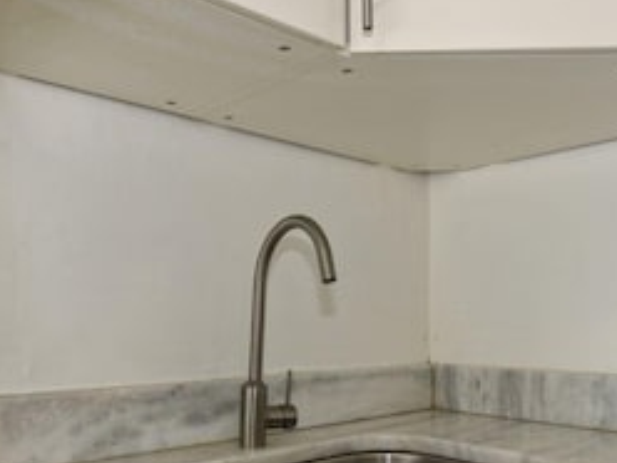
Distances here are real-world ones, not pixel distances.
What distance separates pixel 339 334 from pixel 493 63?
71 cm

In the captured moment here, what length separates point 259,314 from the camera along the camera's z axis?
117 centimetres

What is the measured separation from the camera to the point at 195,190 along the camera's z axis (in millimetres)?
1243

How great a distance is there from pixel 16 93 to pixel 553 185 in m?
1.07

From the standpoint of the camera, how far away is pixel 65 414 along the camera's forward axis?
3.37ft

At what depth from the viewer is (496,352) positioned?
148 cm

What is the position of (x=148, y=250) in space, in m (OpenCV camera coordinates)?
(-0.28, 0.04, 1.17)

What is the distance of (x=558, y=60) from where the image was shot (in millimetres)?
945

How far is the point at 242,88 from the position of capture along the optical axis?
110cm

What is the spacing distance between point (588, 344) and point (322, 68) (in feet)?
2.68

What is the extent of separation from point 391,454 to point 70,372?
617 mm

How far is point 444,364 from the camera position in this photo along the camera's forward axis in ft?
5.17

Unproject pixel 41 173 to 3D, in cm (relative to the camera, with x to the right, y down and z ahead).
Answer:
(-42, -9, 107)

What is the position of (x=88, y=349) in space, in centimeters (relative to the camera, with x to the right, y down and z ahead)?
(-36, 20, 109)

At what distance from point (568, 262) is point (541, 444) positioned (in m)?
0.43

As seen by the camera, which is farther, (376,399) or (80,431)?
(376,399)

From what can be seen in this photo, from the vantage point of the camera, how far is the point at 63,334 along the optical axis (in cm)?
106

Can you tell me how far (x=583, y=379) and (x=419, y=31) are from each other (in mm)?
816

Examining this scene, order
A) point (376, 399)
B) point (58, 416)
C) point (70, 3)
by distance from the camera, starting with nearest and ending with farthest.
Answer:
1. point (70, 3)
2. point (58, 416)
3. point (376, 399)

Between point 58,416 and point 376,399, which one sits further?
point 376,399

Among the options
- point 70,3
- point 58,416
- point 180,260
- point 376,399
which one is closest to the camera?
point 70,3

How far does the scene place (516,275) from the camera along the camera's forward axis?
1463 millimetres

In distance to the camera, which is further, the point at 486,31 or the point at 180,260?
the point at 180,260
